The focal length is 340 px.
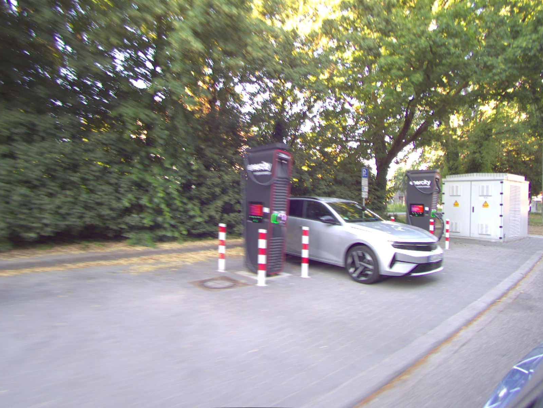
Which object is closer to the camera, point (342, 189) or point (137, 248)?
point (137, 248)

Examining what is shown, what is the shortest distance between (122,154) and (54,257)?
2.74 metres

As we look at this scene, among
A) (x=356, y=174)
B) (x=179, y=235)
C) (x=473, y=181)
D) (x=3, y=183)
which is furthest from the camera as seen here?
(x=356, y=174)

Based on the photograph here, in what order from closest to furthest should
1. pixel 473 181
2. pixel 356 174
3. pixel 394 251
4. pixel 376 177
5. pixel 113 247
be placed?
pixel 394 251, pixel 113 247, pixel 473 181, pixel 356 174, pixel 376 177

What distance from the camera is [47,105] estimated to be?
7029 mm

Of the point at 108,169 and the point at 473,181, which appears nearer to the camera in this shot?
the point at 108,169

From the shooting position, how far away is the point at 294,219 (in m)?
7.32

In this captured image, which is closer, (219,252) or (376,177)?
(219,252)

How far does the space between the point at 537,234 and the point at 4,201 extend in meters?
19.1

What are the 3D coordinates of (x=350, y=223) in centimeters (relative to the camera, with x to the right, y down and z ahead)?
(146, 34, 638)

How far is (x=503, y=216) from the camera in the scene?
12.8 metres

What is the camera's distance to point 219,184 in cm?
992

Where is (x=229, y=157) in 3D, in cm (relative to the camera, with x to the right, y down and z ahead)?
(-131, -137, 1022)

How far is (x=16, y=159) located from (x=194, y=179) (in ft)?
13.7

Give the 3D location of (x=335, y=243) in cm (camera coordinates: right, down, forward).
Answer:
(121, 73, 650)

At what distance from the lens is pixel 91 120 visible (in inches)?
381

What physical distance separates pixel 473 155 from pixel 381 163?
9.79 metres

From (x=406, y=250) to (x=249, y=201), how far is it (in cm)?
285

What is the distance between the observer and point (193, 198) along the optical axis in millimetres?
9675

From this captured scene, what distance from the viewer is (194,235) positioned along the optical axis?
9.92m

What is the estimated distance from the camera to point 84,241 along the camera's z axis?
7730 millimetres

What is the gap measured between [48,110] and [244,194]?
4.79 m

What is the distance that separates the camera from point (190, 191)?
9447 millimetres
